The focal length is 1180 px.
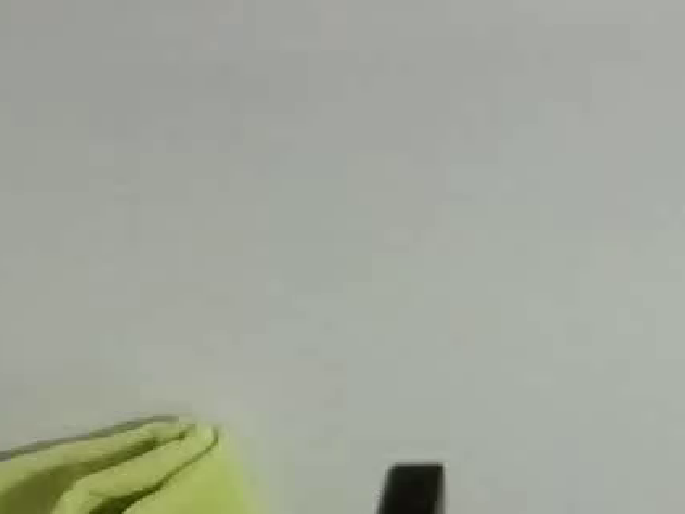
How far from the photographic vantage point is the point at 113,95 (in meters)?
0.496

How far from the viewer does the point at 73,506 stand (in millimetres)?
534

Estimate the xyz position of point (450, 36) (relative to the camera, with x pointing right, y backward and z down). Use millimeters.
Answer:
(43, -466, -85)

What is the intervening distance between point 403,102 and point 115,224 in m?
0.134

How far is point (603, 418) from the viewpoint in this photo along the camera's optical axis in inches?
21.39

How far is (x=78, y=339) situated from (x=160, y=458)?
0.064 meters

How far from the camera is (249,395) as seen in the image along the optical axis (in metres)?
0.558

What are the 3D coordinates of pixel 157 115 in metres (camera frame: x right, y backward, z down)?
(-0.071, -0.497, -0.055)

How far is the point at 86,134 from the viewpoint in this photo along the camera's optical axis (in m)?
0.506

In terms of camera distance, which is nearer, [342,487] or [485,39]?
[485,39]

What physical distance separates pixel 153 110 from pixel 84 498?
17.2 cm

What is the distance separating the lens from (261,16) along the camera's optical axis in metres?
0.473

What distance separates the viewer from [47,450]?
58.3cm

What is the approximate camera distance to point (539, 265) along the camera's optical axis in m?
0.508

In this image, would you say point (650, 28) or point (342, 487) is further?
point (342, 487)

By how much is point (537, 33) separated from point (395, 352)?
160 millimetres

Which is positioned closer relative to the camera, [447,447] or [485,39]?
[485,39]

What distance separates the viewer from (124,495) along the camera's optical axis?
21.24 inches

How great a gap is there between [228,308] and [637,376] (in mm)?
186

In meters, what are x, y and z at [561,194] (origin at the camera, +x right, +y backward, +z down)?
(0.091, -0.491, -0.027)

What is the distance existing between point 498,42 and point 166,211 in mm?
157
